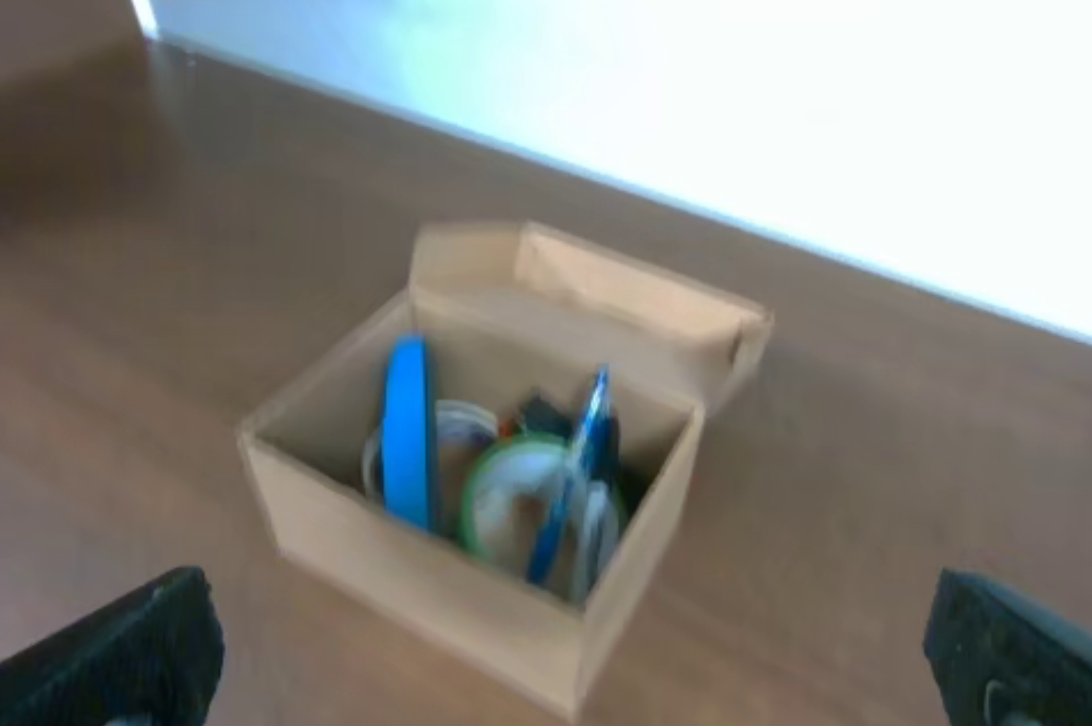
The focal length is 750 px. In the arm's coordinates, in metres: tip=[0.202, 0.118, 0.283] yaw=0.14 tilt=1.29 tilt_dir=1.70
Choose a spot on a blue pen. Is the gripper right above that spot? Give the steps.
Blue pen: pixel (582, 449)
Where the gripper would land: below the picture
Error right in the picture: about 0.010 m
Error up in the picture: about 0.211 m
Picture right, in the arm's axes = (cos(yaw), sin(yaw)) = (cos(0.14), sin(0.14)) = (0.990, 0.140)
Picture up, in the arm's axes = (-sin(yaw), cos(yaw)) = (-0.140, 0.990)
Move = error right * picture right + error up * picture up = 0.010 * (0.990, 0.140) + 0.211 * (-0.140, 0.990) = (-0.020, 0.210) m
Goal = tip + move = (0.202, 0.118) + (-0.020, 0.210) = (0.182, 0.328) m
Length of the move = sqrt((-0.020)^2 + 0.210^2) = 0.211 m
Lined up (within 0.02 m)? 0.211 >= 0.02, so no
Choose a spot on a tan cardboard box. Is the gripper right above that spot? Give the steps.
Tan cardboard box: pixel (532, 309)
Where the gripper would land: below the picture
Error right in the picture: about -0.023 m
Error up in the picture: about 0.318 m
Picture right, in the arm's axes = (cos(yaw), sin(yaw)) = (cos(0.14), sin(0.14)) = (0.990, 0.140)
Picture up, in the arm's axes = (-sin(yaw), cos(yaw)) = (-0.140, 0.990)
Move = error right * picture right + error up * picture up = -0.023 * (0.990, 0.140) + 0.318 * (-0.140, 0.990) = (-0.067, 0.312) m
Goal = tip + move = (0.202, 0.118) + (-0.067, 0.312) = (0.135, 0.430) m
Length of the move = sqrt((-0.067)^2 + 0.312^2) = 0.319 m
Lined up (within 0.02 m)? 0.319 >= 0.02, so no
